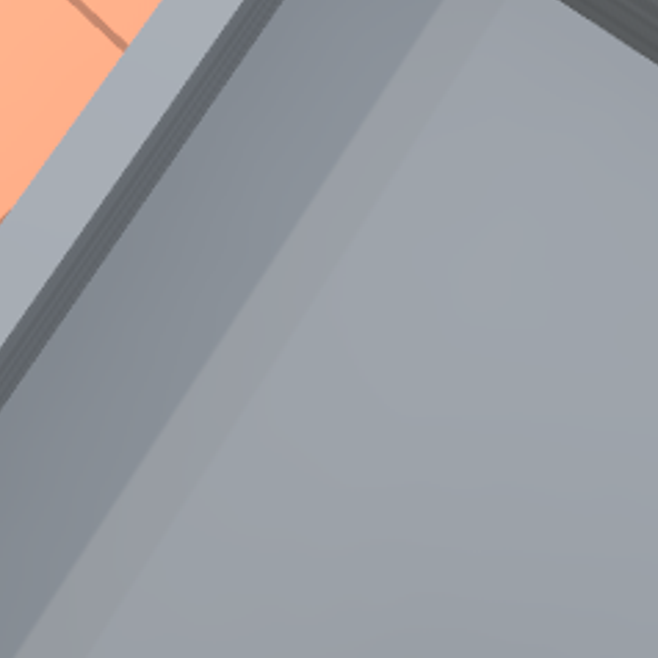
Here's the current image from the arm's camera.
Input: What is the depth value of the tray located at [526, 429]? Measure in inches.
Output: Close to 6.2 inches.
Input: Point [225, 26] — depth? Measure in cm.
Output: 14.8 centimeters.
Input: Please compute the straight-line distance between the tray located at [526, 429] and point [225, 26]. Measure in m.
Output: The distance is about 0.059 meters.
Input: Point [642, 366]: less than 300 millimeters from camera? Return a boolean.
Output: True
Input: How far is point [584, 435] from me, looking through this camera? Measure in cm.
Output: Maybe 15.8 centimeters.
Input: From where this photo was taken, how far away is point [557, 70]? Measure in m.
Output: Point [557, 70] sits about 0.168 meters away.
